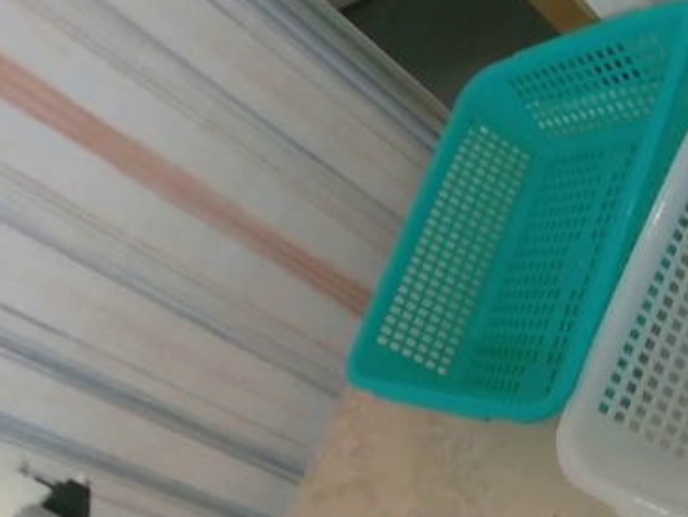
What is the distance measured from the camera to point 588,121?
0.706 meters

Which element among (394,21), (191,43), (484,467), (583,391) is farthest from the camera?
(394,21)

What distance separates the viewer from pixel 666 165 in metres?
0.518

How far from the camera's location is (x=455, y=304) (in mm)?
713

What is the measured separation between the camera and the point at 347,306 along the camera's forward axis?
91.8 centimetres

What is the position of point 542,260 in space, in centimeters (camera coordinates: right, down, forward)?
(18.7, 0.2, 68.6)

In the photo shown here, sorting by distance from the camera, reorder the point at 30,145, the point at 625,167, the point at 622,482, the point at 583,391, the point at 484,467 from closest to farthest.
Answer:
the point at 622,482 → the point at 583,391 → the point at 484,467 → the point at 625,167 → the point at 30,145

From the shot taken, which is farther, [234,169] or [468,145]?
[234,169]

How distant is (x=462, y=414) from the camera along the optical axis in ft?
1.716

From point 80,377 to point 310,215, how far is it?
0.318m

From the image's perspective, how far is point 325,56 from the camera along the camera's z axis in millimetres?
882

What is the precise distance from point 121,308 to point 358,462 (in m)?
0.298

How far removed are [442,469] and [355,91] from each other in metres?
0.475

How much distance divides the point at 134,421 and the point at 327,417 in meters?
0.241

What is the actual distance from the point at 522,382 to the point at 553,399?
0.571 ft

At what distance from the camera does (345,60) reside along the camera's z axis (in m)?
0.886

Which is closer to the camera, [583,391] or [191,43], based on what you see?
[583,391]

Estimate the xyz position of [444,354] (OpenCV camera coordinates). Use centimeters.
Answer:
(9.7, 9.3, 70.2)

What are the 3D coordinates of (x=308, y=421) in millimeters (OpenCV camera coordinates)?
(-43, 202, 896)

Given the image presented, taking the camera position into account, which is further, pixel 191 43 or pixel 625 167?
pixel 191 43

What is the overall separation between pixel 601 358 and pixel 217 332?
48.6 centimetres

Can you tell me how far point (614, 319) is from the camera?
0.461 m

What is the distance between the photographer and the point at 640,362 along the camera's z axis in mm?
463
